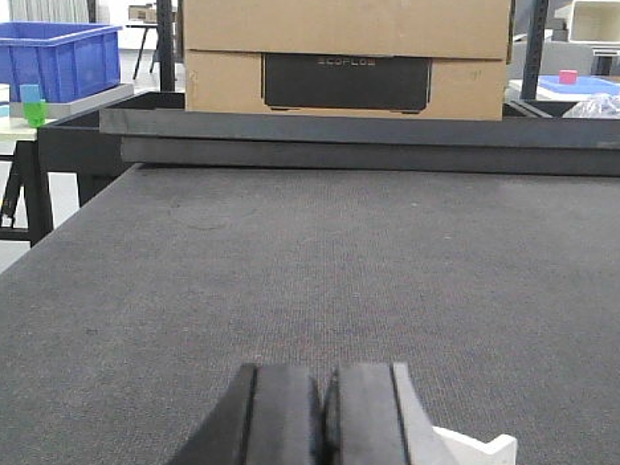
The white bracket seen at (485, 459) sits 33 centimetres from the camera.
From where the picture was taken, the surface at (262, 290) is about 56 centimetres away.
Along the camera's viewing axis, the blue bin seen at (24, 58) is 137 centimetres out.
